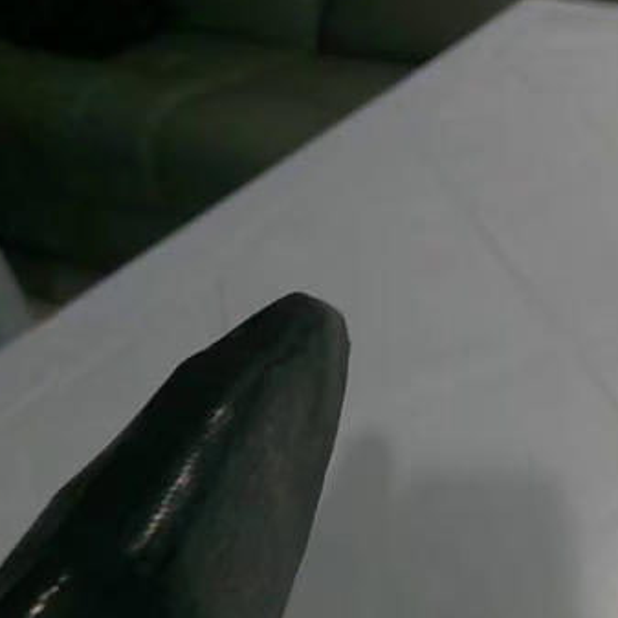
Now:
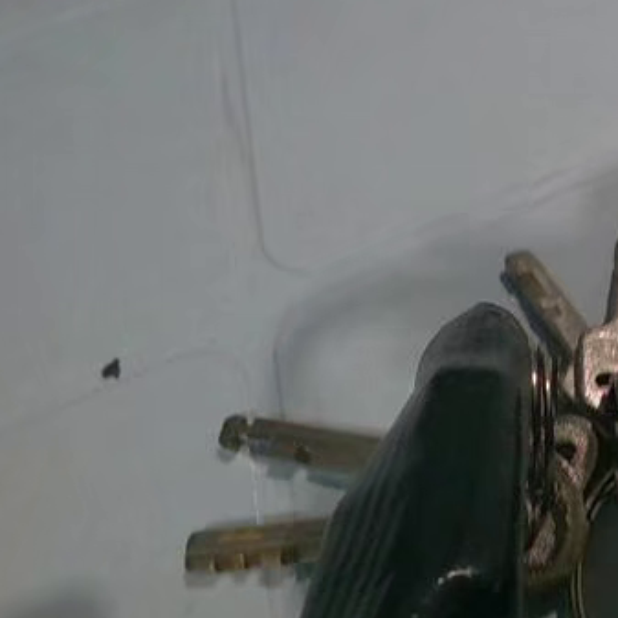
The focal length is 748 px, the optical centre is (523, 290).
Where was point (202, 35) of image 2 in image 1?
[574, 381]
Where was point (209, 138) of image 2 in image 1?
out of view
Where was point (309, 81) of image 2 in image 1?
out of view
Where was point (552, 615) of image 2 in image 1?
out of view
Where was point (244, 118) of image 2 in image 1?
out of view
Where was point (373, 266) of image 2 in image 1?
out of view
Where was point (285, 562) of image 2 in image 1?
out of view
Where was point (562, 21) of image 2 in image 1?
out of view
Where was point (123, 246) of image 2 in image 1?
out of view
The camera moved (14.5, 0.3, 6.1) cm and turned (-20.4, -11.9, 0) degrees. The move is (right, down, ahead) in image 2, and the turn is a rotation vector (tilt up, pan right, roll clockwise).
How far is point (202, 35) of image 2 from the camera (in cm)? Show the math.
In image 1: (574, 381)
Lens distortion: small
Without the rotation = (574, 381) rotated by (20.4, 11.9, 0) degrees = (739, 108)
Parallax in x = 739 - 202 = 537 px
Pixels from centre = 739 - 523 = 216 px
Depth = (focal length * move right - pixels from centre * move ahead) / parallax = (748 * 14.5 - 216 * 6.1) / 537 = (10846 - 1317.6) / 537 = 9528.4 / 537 = 17.7 cm
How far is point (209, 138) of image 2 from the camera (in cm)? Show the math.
In image 1: out of view, so can't triangulate
Depth by eye: about 15.6 cm
